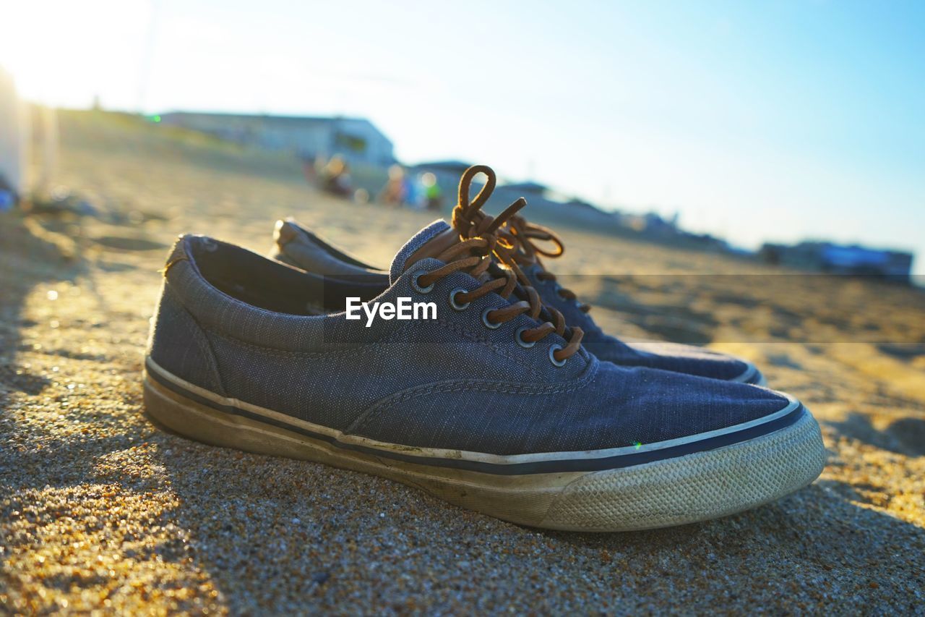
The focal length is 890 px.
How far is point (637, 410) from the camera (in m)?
0.359
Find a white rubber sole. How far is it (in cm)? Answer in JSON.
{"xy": [514, 488], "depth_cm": 34.9}
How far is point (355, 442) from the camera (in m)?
0.368
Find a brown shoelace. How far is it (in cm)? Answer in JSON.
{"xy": [479, 261], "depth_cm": 38.4}
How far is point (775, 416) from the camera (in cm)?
36.2
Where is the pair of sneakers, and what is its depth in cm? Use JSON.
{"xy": [463, 379], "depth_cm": 36.5}
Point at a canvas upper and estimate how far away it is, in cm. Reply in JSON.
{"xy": [417, 362], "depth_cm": 36.7}
